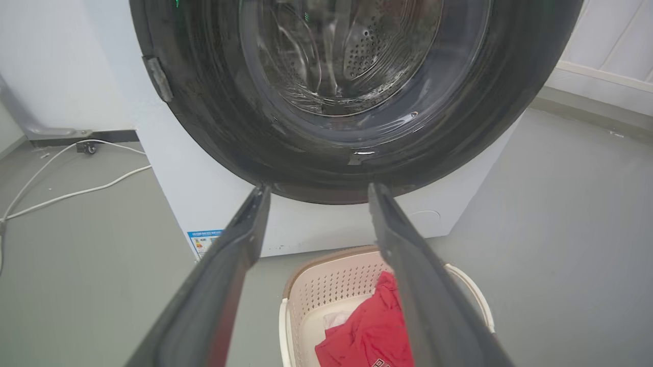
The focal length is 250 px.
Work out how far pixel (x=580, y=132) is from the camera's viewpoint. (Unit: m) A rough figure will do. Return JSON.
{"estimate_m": 1.18}

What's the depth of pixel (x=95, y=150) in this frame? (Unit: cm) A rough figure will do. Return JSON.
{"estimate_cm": 93}

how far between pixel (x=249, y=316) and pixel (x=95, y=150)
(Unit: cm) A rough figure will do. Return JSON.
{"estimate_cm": 93}

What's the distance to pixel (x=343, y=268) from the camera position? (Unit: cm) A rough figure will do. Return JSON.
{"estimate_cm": 48}

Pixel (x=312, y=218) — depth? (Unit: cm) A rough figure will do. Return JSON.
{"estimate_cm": 52}

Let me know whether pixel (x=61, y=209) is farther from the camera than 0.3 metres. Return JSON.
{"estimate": true}

